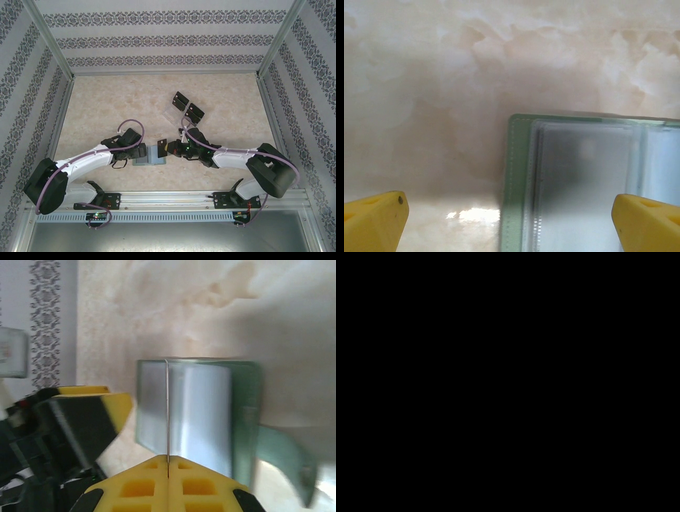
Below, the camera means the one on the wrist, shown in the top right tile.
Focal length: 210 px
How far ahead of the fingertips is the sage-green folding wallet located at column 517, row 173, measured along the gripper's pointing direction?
Looks like 30 millimetres.
